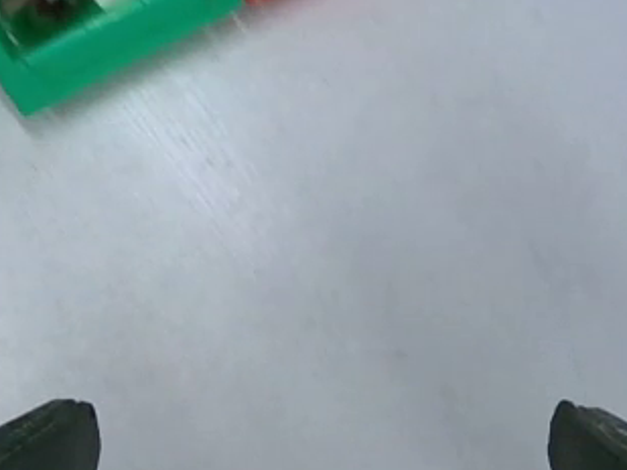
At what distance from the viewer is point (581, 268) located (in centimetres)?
44.6

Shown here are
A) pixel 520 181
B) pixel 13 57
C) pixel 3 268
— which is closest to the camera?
pixel 13 57

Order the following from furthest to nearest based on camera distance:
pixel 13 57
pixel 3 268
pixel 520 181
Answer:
pixel 520 181 > pixel 3 268 > pixel 13 57

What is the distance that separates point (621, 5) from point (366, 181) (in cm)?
17.7

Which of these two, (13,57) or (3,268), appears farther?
(3,268)

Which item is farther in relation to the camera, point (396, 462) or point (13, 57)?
point (396, 462)

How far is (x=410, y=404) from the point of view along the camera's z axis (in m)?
0.433

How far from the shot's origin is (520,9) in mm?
434

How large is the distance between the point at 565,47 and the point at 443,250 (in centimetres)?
13.2

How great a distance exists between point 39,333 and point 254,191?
5.10 inches

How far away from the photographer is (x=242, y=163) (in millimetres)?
414

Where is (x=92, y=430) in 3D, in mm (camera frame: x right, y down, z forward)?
(-41, 36, 147)

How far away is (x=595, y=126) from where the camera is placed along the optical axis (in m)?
0.444

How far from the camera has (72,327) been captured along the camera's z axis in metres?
0.403

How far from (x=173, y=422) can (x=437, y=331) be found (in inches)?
5.83

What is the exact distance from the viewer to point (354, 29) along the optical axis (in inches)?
16.56

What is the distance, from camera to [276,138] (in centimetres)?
41.6

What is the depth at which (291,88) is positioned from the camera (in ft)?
1.367

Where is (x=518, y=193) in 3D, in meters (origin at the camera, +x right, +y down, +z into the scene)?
(0.113, -0.023, 0.438)

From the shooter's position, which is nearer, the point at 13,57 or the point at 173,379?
the point at 13,57

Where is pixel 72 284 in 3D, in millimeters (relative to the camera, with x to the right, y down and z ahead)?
(-121, 25, 402)

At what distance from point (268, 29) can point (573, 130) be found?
17.6cm

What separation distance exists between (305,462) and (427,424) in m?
0.069
